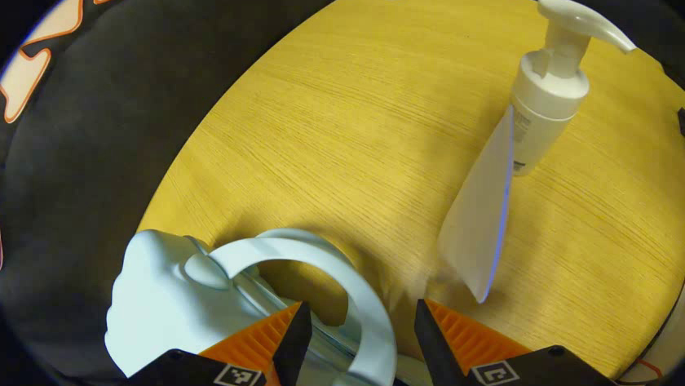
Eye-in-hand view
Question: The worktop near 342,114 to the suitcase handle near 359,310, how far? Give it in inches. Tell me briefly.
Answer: Close to 10.0 inches.

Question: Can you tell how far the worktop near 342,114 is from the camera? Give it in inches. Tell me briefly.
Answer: Its depth is about 12.1 inches.

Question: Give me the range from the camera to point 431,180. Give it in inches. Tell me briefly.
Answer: That's 9.3 inches.

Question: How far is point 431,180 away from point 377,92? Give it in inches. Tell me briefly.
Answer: About 5.9 inches.

